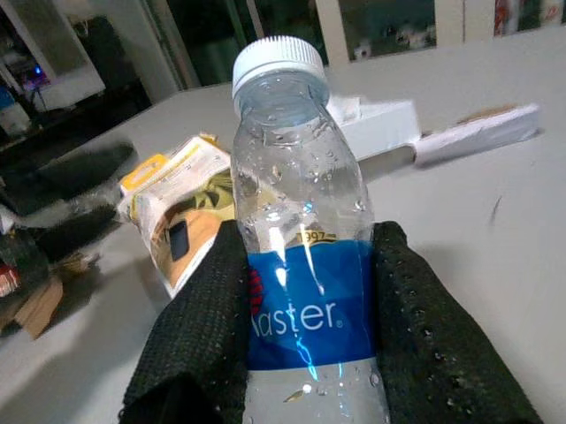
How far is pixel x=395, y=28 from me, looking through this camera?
~94.9 centimeters
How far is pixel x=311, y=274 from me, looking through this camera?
~7.4 centimeters
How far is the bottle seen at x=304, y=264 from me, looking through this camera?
~7.5 centimeters
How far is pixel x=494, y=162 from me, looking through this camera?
~25.8 centimeters
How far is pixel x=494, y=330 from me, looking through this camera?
~15.1 centimeters
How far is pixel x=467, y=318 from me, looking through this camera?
~6.4 centimeters
